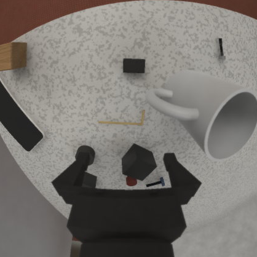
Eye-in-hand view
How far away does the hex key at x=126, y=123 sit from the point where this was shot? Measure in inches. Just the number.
8

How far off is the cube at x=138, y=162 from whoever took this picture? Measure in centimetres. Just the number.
19

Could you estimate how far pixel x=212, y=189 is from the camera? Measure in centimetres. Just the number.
33

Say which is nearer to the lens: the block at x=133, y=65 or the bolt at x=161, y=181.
block

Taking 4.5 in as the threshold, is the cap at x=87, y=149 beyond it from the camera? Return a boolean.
true

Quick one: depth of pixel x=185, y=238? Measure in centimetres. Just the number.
57

